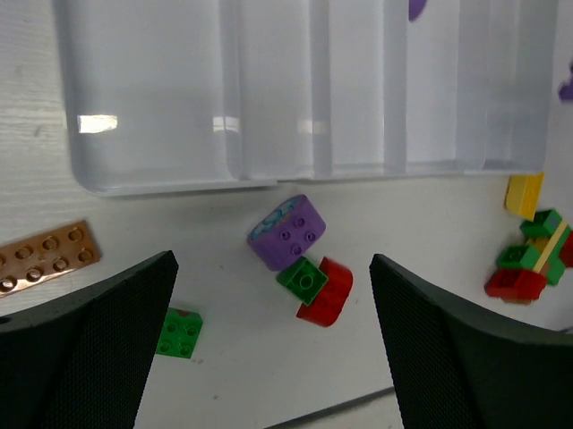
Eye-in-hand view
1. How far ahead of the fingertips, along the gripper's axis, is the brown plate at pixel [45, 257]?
4 cm
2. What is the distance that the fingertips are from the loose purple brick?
12 cm
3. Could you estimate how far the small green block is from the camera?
27 cm
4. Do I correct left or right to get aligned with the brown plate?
Left
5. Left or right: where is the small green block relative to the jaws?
Left
